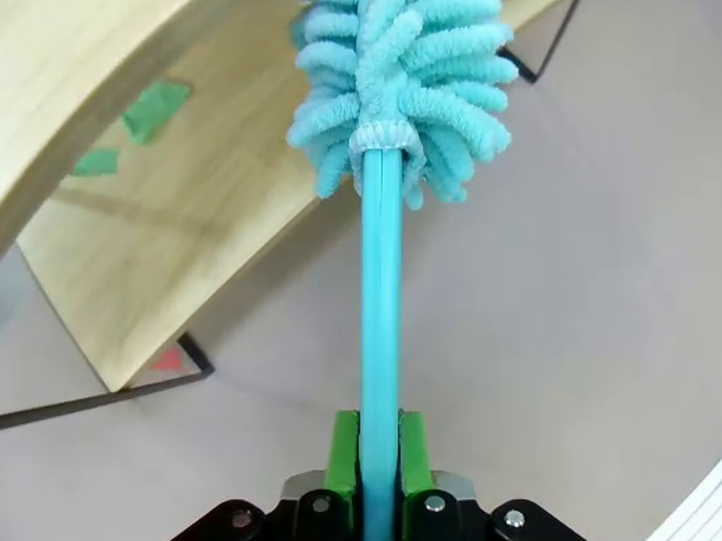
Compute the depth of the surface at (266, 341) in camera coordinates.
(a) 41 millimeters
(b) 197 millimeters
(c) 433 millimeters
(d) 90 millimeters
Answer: c
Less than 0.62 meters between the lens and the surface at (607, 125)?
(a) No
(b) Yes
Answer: b
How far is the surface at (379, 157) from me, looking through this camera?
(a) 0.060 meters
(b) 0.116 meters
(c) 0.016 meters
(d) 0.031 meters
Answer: b
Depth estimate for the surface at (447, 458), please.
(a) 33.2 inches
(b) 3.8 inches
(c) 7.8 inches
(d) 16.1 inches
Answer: d
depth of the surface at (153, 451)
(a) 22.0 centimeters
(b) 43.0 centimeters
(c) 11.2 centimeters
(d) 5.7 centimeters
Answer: b
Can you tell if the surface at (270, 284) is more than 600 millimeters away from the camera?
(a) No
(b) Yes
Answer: a
